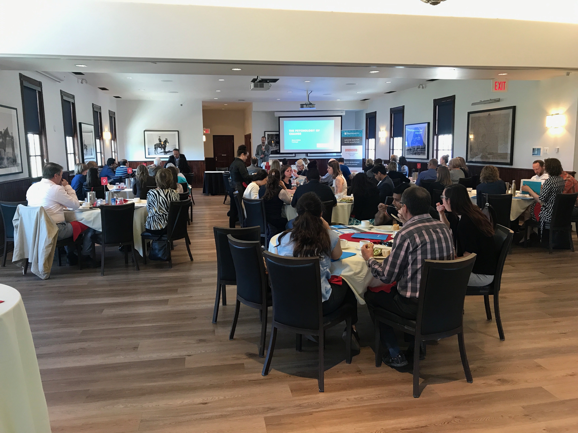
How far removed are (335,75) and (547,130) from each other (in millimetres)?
4586

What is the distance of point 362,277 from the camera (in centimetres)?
318

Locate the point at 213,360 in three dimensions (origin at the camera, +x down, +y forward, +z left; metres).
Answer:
(1.07, 3.24, 0.56)

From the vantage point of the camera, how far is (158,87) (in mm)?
12773

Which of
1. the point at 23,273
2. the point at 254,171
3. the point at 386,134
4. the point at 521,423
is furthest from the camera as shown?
the point at 386,134

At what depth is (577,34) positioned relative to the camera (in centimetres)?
650

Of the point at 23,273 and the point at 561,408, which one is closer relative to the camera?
the point at 561,408

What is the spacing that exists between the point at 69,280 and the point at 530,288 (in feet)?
17.4

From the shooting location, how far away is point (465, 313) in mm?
4125

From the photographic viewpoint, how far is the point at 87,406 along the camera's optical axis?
8.76 feet

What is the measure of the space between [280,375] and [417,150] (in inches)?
449

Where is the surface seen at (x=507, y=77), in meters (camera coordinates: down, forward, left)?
(-2.42, 7.59, -3.81)

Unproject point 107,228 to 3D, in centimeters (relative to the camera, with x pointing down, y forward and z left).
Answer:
(14, 543, 227)

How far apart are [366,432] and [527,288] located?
10.7ft

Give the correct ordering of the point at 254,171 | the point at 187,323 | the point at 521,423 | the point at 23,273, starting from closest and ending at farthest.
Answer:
the point at 521,423, the point at 187,323, the point at 23,273, the point at 254,171

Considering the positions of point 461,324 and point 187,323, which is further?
point 187,323

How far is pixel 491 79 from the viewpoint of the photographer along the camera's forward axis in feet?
27.9

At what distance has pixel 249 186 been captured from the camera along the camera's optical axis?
6.60 meters

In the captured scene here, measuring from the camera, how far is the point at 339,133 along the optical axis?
17.8 metres

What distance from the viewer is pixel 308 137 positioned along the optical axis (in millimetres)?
17734

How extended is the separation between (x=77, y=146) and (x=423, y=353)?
9.80 m

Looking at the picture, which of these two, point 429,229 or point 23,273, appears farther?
point 23,273

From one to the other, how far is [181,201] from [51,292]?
1793 millimetres
